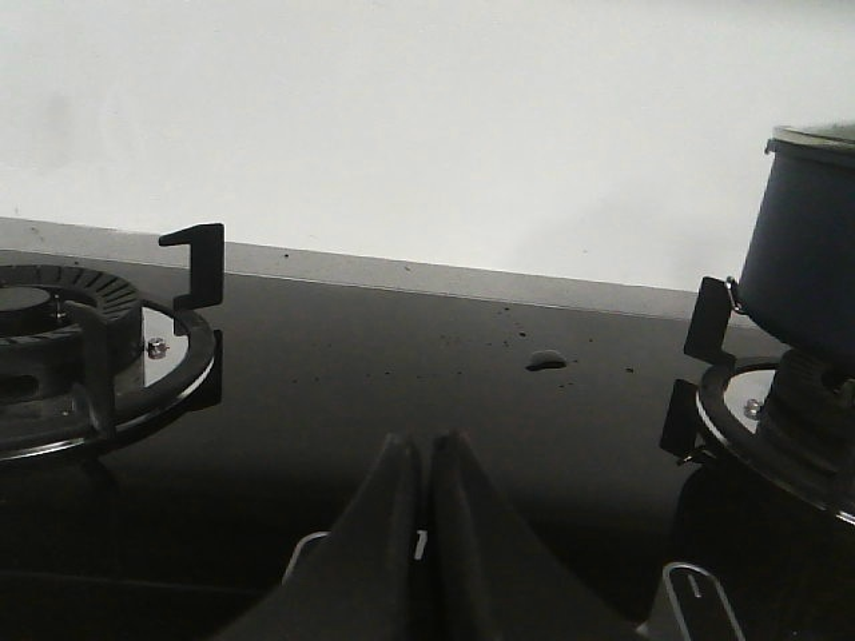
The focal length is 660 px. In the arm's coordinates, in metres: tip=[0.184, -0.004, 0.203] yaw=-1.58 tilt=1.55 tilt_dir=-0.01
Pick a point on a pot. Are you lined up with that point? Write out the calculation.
Pot: pixel (804, 241)
Spot straight below the gripper: below the image
Gap right in the image ≈ 0.166 m
Gap up in the image ≈ 0.178 m
Image right, in the arm's axes = (cos(yaw), sin(yaw)) = (cos(-1.58), sin(-1.58)) = (-0.009, -1.000)
Image up, in the arm's axes = (-sin(yaw), cos(yaw)) = (1.000, -0.009)
Move = gap right · image right + gap up · image up = 0.166 · (-0.009, -1.000) + 0.178 · (1.000, -0.009) = (0.177, -0.168) m
Target = tip + move = (0.184, -0.004) + (0.177, -0.168) = (0.361, -0.172) m
Distance to move = √(0.177² + (-0.168)²) = 0.244 m
Lined up (within 0.02 m)? 0.244 ≥ 0.02, so no
